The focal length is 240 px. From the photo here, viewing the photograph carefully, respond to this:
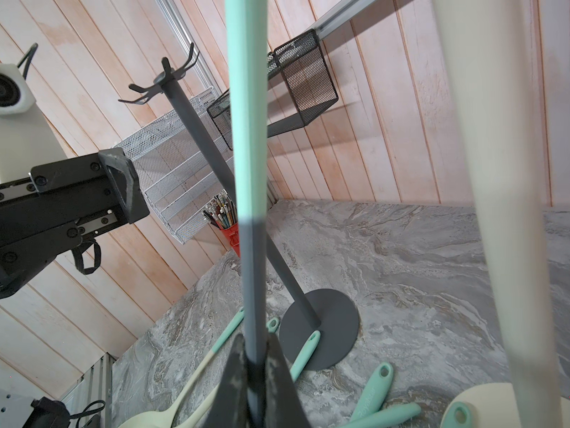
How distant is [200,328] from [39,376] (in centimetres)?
46.1

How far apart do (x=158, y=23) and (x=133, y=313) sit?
2.677ft

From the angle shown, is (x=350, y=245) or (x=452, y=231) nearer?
(x=452, y=231)

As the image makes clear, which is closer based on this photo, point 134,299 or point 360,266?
point 360,266

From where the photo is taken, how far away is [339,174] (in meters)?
0.702

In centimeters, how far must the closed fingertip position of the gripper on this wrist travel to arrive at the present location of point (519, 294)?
10.7

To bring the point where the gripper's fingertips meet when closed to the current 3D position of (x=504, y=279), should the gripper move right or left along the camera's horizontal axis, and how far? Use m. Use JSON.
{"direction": "right", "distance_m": 0.098}

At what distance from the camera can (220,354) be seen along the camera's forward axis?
467mm

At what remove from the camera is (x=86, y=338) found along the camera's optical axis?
2.013 feet

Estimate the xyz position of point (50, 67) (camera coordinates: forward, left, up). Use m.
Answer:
(0.530, 0.589, 0.344)

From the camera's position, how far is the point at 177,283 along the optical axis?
0.744m

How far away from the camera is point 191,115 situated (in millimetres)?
258

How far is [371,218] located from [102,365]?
0.800 meters

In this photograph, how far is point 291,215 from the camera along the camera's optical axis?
0.782m

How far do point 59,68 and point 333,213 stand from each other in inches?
31.19

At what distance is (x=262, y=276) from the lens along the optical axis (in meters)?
0.062

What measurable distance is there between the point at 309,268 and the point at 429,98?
1.236ft

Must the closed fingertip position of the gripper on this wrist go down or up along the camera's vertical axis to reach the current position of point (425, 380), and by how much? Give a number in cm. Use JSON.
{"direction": "down", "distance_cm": 13.2}

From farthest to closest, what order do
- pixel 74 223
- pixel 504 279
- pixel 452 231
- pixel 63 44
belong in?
1. pixel 63 44
2. pixel 452 231
3. pixel 74 223
4. pixel 504 279

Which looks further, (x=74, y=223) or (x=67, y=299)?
(x=67, y=299)

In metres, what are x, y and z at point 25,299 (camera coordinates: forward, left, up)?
(0.527, 0.650, -0.201)

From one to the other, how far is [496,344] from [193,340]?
0.525 metres

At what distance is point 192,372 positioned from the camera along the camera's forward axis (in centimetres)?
46.2

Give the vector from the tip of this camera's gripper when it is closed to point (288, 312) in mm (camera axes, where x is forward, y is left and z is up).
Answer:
(376, -14, -129)

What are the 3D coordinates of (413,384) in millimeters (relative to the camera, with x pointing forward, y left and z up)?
(304, -149, -188)

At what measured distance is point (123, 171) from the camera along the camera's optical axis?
0.186m

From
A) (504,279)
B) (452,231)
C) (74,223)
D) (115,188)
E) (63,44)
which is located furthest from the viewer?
(63,44)
